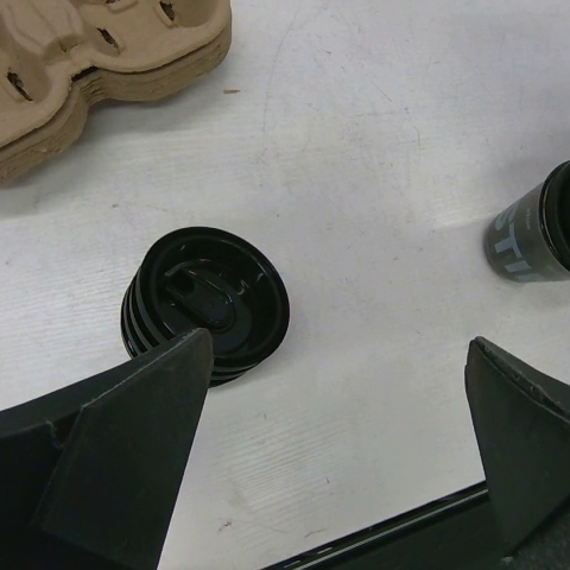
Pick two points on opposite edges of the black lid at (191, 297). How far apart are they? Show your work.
Real span ~ 8.9 cm
Endpoints: (134, 277), (285, 332)
Span in pixels = sqrt((285 - 134)**2 + (332 - 277)**2) = 161 px
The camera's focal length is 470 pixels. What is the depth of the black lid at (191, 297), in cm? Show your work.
Distance from the camera = focal length * real span / span in pixels = 470 * 8.9 / 161 = 26.0 cm
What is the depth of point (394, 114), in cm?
39.5
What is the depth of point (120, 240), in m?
0.321
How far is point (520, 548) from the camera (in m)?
0.098
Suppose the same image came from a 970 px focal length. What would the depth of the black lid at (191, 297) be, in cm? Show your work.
Distance from the camera = focal length * real span / span in pixels = 970 * 8.9 / 161 = 53.6 cm
